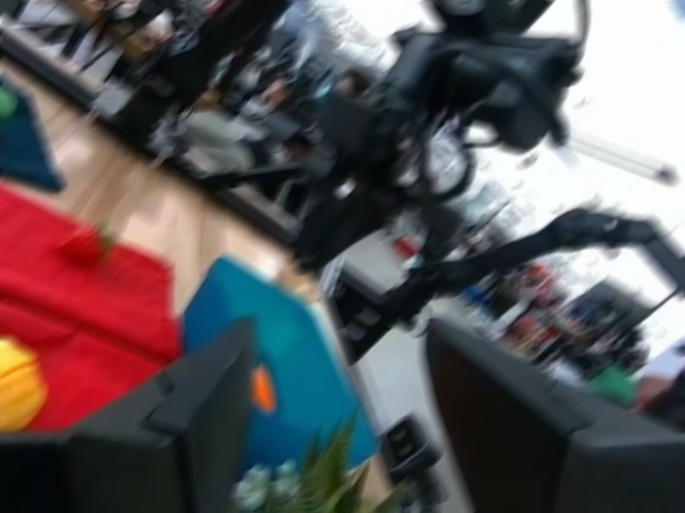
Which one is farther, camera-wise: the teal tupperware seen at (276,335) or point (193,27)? Point (193,27)
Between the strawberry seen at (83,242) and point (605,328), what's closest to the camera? The strawberry seen at (83,242)
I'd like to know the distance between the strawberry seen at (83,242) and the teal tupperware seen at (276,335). 20.7 cm
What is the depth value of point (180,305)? 44.0 cm
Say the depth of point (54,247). 36.4 cm
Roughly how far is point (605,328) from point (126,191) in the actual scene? 396.0 cm
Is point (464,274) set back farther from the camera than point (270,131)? Yes
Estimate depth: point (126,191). 54.5 cm
